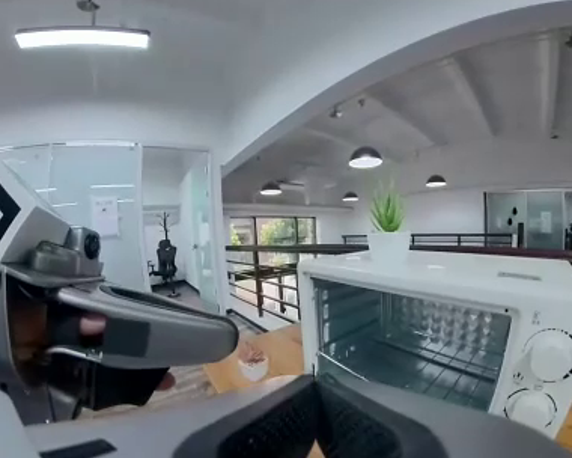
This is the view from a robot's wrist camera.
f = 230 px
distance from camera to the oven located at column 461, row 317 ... 0.36 m
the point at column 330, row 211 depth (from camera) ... 6.52 m
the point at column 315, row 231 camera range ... 6.56 m
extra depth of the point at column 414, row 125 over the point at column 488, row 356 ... 3.93 m
